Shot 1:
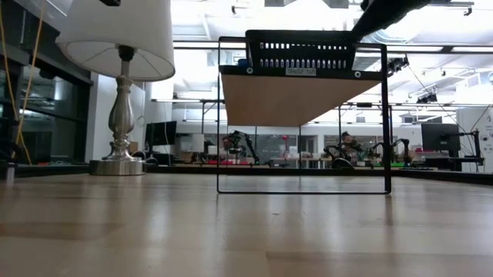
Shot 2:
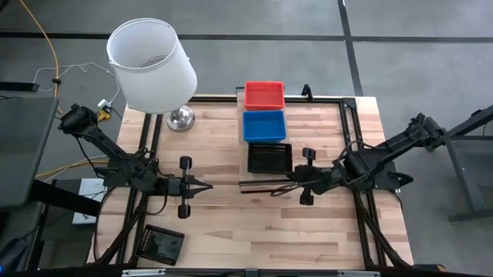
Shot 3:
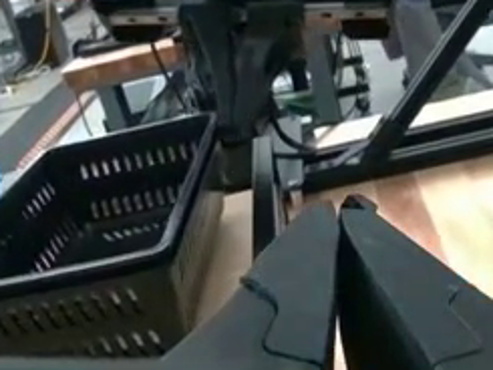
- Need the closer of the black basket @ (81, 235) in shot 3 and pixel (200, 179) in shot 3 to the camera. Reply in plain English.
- Of pixel (200, 179) in shot 3 and the black basket @ (81, 235) in shot 3, the one nearer the lens is pixel (200, 179) in shot 3.
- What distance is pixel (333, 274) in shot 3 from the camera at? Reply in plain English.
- In camera coordinates, pixel (333, 274) in shot 3 has a depth of 7.8 cm.
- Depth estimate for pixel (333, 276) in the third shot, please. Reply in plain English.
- The distance between the camera and pixel (333, 276) in the third shot comes out to 7.8 cm.
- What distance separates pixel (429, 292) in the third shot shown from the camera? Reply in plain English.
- Seen from the camera, pixel (429, 292) in the third shot shown lies at a depth of 7.1 cm.
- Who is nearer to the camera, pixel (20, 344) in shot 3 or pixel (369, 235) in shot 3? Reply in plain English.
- Measured from the camera, the closer of pixel (20, 344) in shot 3 and pixel (369, 235) in shot 3 is pixel (369, 235) in shot 3.
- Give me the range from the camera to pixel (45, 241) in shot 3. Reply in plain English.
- The camera depth at pixel (45, 241) in shot 3 is 36.8 cm.
